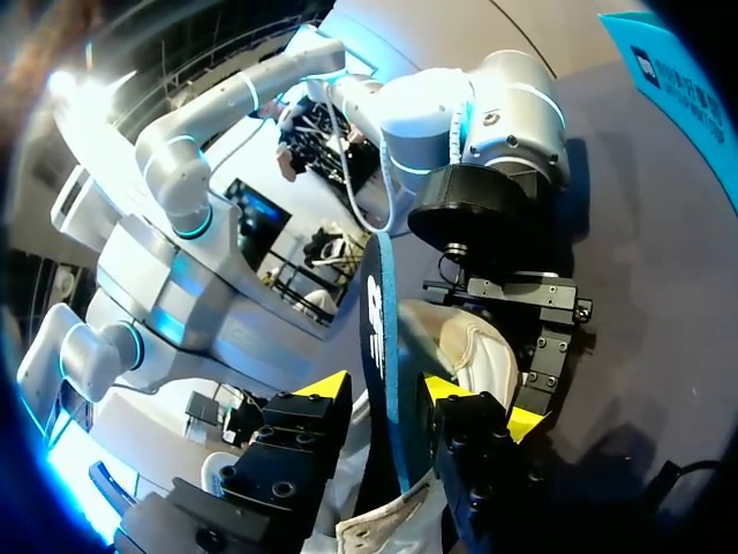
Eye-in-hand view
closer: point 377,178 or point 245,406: point 377,178
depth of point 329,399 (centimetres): 9
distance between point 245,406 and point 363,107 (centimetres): 252
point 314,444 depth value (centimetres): 6
